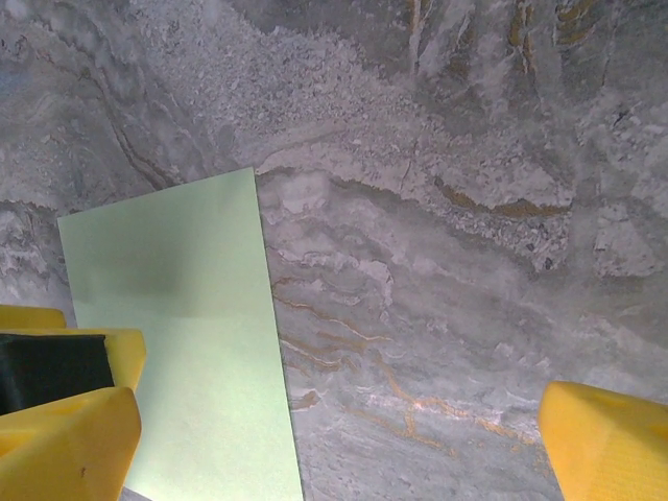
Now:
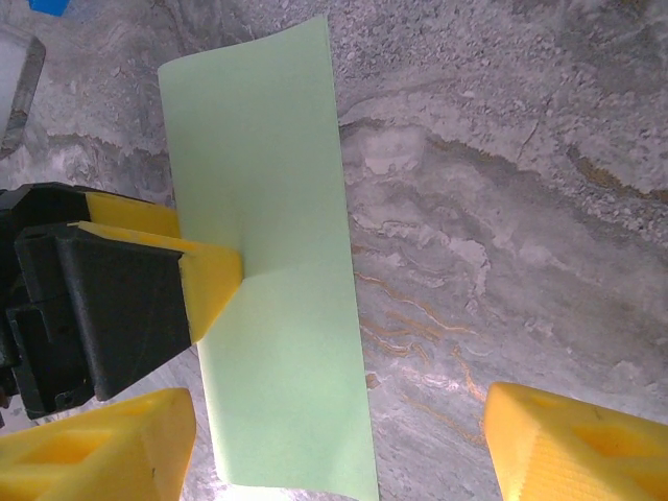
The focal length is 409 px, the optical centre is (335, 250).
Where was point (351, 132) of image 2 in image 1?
[268, 179]
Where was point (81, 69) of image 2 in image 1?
[9, 138]
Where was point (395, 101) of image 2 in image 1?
[301, 151]
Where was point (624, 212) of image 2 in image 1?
[481, 224]
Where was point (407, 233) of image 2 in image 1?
[325, 261]
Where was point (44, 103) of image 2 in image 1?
out of view
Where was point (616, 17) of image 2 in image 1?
[450, 80]
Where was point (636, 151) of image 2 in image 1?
[480, 178]
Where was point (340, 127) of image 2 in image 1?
[258, 177]
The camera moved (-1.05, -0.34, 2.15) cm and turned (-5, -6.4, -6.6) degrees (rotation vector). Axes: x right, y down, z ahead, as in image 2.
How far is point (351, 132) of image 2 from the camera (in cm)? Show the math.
Same point in image 1: (268, 179)
Lens distortion: small
Without the rotation = (268, 179) rotated by (5, 6.4, 6.6) degrees = (324, 138)
Disparity in x = 324 - 351 = -27 px
Pixels from centre = 324 - 335 = -11 px
Depth = (focal length × move right - pixels from centre × move ahead) / disparity = (409 × (-1.05) - (-11) × 2.15) / (-27) = (-429.45 - (-23.65)) / (-27) = -405.8 / (-27) = 15.0 cm
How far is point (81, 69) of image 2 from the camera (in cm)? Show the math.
Same point in image 1: (9, 138)
Lens distortion: small
Without the rotation = (9, 138) rotated by (5, 6.4, 6.6) degrees = (85, 76)
Disparity in y = 76 - 69 = 7 px, too small to triangulate
Depth ≈ 30.7 cm
